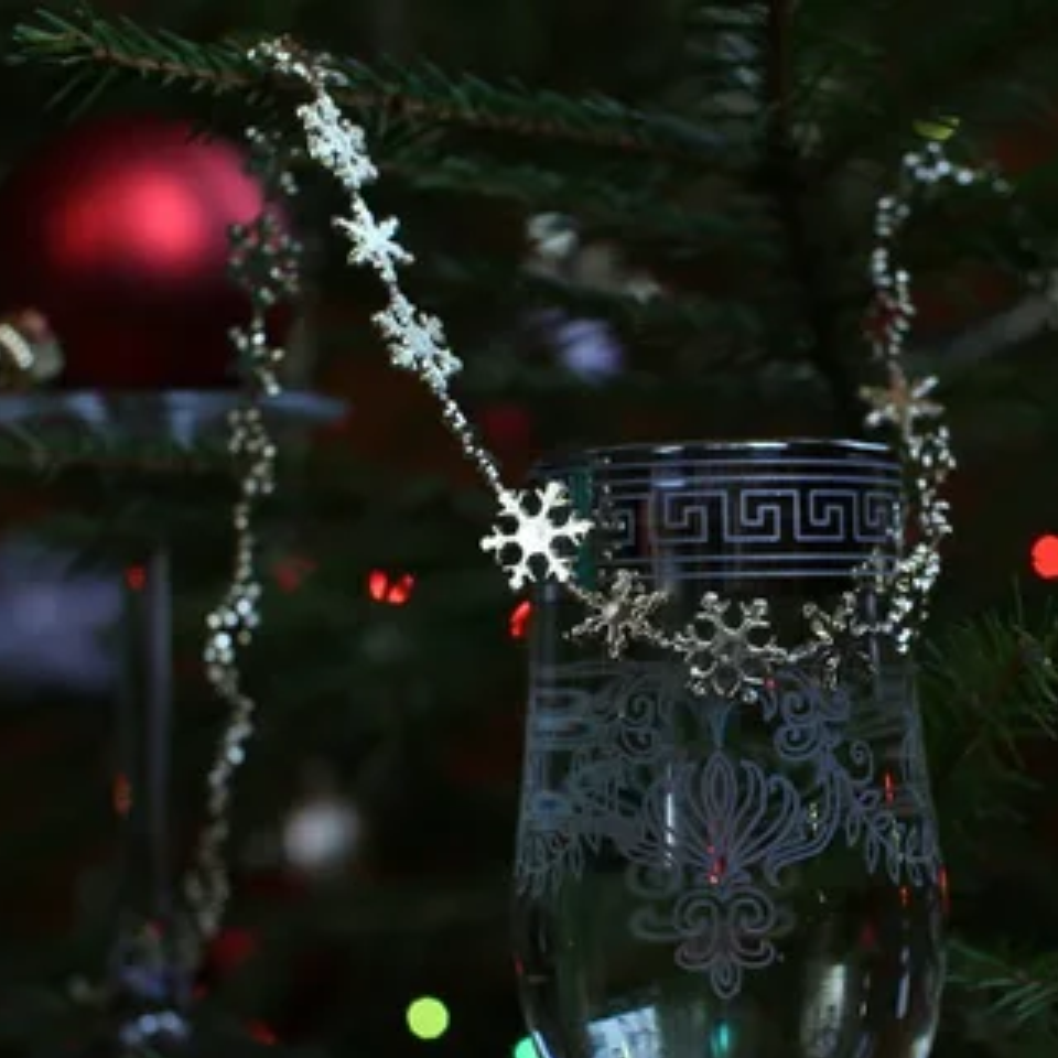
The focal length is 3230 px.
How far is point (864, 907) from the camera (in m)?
0.524
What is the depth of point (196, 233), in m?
0.632
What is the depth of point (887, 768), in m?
0.531
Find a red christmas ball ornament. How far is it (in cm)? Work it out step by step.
Position in the image: (123, 252)
Endpoints: (61, 133), (196, 388)
Size in the image = sqrt((196 - 61)^2 + (388 - 133)^2) = 289 px
Real size ≈ 5.6 cm
Depth = focal length * real size / size in the image = 3230 * 5.6 / 289 = 62.6 cm
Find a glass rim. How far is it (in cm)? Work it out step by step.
Position in the image: (715, 451)
Endpoints: (537, 461), (891, 447)
Size in the image = sqrt((891 - 537)^2 + (461 - 447)^2) = 354 px
Real size ≈ 5.8 cm
Depth = focal length * real size / size in the image = 3230 * 5.8 / 354 = 52.9 cm
